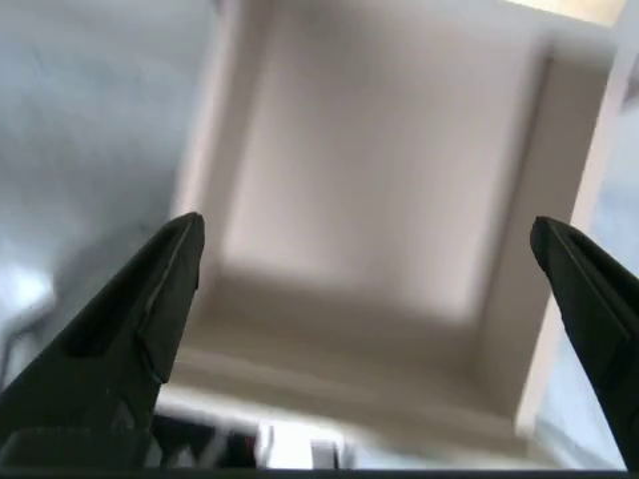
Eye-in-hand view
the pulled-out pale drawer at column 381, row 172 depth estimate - 512 millimeters
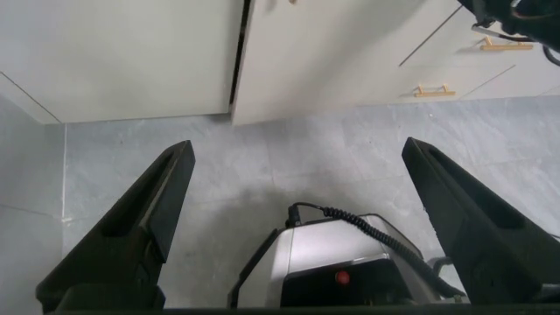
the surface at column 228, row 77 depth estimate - 626 millimeters
